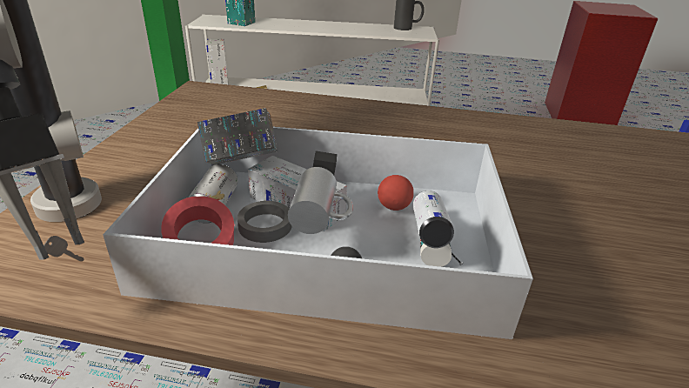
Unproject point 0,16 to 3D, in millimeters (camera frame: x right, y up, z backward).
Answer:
(-416, 214, -559)

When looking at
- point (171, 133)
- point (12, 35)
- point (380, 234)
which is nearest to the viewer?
point (12, 35)

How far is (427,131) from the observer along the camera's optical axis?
1.277 m

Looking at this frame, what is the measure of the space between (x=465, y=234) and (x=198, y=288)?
0.493 metres

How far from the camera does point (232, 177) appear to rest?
939 mm

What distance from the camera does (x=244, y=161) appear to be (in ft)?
3.399

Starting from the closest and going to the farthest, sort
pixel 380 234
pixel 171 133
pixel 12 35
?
pixel 12 35, pixel 380 234, pixel 171 133

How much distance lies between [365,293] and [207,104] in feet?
3.043

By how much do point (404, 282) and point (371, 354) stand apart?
4.40 inches

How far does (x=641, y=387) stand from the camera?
0.627m

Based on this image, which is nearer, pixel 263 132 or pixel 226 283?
pixel 226 283

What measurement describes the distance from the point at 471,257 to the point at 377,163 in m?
0.292

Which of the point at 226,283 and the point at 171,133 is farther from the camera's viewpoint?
the point at 171,133

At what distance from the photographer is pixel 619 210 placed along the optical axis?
98.6 cm

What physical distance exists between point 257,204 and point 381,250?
0.846ft

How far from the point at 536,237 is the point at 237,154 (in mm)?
594

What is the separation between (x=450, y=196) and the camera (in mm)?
1001

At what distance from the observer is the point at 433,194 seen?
81.0 cm

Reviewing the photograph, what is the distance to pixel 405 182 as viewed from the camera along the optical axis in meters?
0.913

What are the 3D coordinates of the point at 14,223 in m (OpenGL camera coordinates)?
(-0.619, -0.055, -0.871)

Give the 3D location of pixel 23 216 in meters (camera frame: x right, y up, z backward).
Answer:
(-0.411, -0.028, -0.595)

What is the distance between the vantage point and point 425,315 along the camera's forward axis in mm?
679
